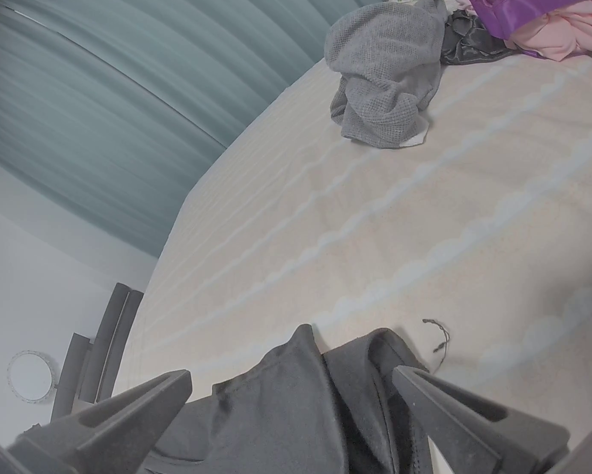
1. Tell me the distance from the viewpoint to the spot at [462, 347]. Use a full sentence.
From the lens, the spot at [462, 347] is about 10.0 cm away.
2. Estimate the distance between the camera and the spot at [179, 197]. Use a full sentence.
The spot at [179, 197] is at a depth of 181.9 cm.
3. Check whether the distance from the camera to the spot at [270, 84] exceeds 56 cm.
Yes.
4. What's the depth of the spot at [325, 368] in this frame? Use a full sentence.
Seen from the camera, the spot at [325, 368] lies at a depth of 13.9 cm.
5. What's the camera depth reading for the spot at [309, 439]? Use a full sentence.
Along the camera's viewing axis, the spot at [309, 439] is 11.8 cm out.
